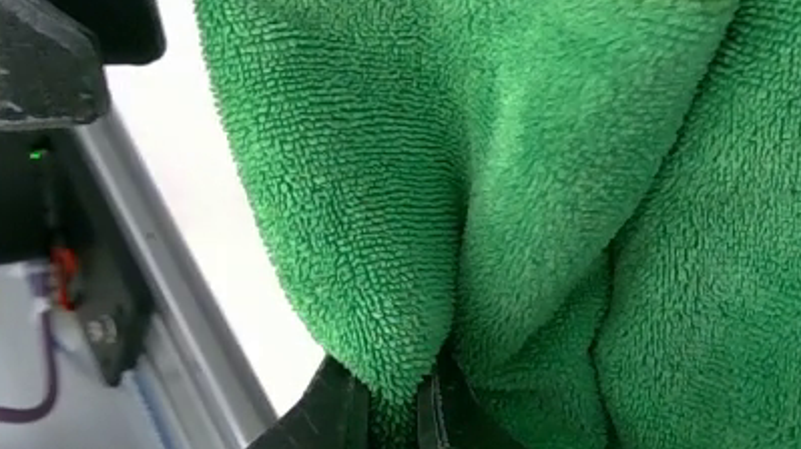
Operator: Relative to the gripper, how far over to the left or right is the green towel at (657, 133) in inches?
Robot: Right by 1.4 in
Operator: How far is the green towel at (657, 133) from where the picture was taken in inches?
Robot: Approximately 4.1 in
